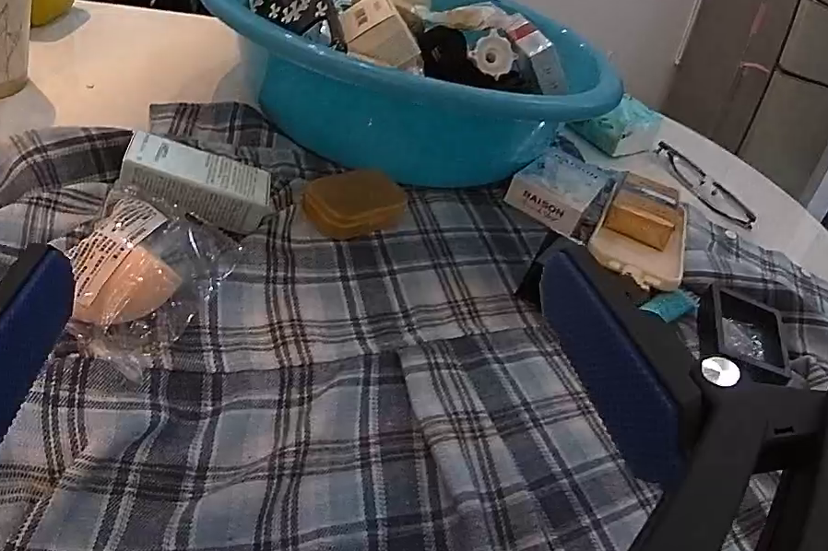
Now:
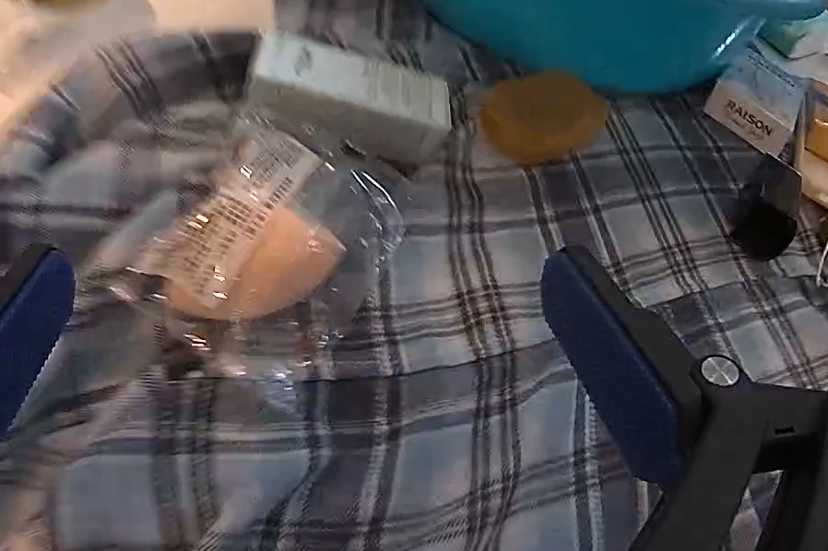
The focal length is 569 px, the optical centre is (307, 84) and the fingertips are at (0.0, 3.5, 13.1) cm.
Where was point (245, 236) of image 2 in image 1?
[109, 262]
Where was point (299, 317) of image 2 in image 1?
[147, 325]
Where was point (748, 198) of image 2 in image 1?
[535, 267]
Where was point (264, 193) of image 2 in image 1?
[124, 235]
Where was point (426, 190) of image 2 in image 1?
[250, 251]
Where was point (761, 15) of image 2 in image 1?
[556, 121]
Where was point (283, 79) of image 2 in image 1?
[145, 164]
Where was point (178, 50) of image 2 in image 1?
[71, 140]
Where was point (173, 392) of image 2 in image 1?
[59, 364]
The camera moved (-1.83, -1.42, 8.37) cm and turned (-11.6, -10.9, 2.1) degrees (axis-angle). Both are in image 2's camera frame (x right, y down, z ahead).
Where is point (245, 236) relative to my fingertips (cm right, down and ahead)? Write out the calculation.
In image 1: (109, 262)
Lens distortion: too large to triangulate
Depth by eye ≈ 15.6 cm
Right of the camera ≈ -1.8 cm
Down from the camera ≈ 4.3 cm
From the fingertips = (right, down, depth) - fingertips = (-1.8, 4.3, 15.6) - (0.0, 3.5, 13.1) = (-1.8, 0.8, 2.5) cm
Between the fingers? no
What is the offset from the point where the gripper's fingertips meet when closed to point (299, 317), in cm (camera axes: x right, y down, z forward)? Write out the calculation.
In image 1: (147, 325)
Lens distortion: too large to triangulate
Depth by eye ≈ 17.1 cm
Right of the camera ≈ -0.3 cm
Down from the camera ≈ 7.5 cm
From the fingertips = (right, down, depth) - fingertips = (-0.3, 7.5, 17.1) - (0.0, 3.5, 13.1) = (-0.3, 4.0, 4.0) cm
Between the fingers? no
